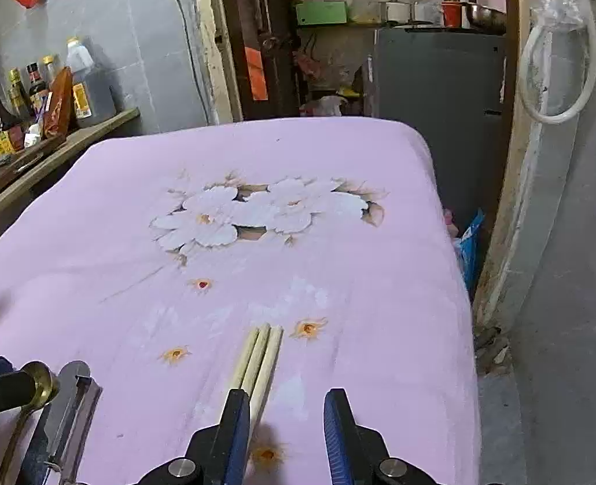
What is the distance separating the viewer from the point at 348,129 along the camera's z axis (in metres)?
0.405

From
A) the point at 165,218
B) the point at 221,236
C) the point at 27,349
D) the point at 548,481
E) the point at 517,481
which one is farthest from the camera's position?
the point at 517,481

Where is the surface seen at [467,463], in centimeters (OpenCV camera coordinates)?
(6.9, 8.2, 10.8)

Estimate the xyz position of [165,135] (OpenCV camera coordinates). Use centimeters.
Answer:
(-18.5, -16.0, 47.4)

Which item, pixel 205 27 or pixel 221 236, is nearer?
pixel 221 236

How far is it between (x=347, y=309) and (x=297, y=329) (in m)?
0.028

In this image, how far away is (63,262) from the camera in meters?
0.257

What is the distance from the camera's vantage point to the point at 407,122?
107.6 cm

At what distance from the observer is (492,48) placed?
884mm

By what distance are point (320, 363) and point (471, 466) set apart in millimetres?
81

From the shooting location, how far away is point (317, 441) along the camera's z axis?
0.393 ft

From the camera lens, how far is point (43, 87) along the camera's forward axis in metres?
0.755

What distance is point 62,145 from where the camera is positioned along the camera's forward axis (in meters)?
0.653

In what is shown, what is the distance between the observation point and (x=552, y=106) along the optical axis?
59.7 cm

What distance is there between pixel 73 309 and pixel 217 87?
71.1 centimetres

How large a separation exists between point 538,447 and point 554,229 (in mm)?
544

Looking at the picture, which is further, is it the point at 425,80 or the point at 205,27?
the point at 425,80
